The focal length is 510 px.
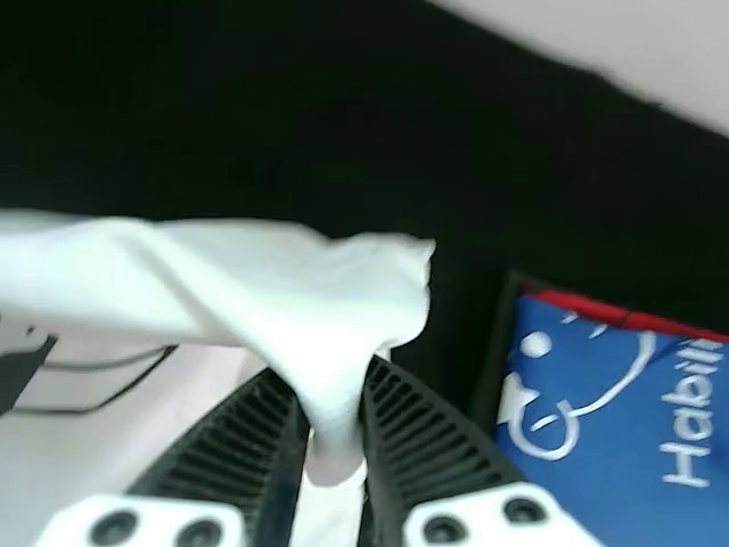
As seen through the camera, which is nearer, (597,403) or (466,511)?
(466,511)

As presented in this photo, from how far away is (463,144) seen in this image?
0.967ft

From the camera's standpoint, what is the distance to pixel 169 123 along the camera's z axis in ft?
0.886

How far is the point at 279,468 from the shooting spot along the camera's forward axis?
0.093 m

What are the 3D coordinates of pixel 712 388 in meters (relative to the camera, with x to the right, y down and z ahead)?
(0.153, 0.052, 0.235)

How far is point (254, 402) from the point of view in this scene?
0.345 feet

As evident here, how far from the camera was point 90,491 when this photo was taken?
23.4 centimetres

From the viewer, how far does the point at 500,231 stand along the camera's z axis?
288 mm

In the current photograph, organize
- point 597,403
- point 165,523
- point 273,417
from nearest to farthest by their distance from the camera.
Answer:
point 165,523 < point 273,417 < point 597,403

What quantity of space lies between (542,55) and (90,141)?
261 mm

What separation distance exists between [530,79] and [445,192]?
0.299 feet

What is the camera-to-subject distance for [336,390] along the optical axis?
118 mm

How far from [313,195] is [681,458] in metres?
0.213

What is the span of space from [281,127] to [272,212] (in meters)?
0.048

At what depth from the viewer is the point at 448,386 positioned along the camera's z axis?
26.6cm

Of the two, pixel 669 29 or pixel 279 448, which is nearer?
pixel 279 448

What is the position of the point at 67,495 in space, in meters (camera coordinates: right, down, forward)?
(-0.140, 0.100, 0.232)

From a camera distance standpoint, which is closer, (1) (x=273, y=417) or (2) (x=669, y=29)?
(1) (x=273, y=417)

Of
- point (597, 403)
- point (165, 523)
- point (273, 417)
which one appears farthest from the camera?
point (597, 403)

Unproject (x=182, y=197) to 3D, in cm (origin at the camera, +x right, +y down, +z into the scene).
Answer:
(-10.0, -3.9, 26.4)

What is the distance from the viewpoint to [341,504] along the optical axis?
24.8 centimetres

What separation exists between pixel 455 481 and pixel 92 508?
0.055 metres

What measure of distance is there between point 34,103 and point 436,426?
273 millimetres
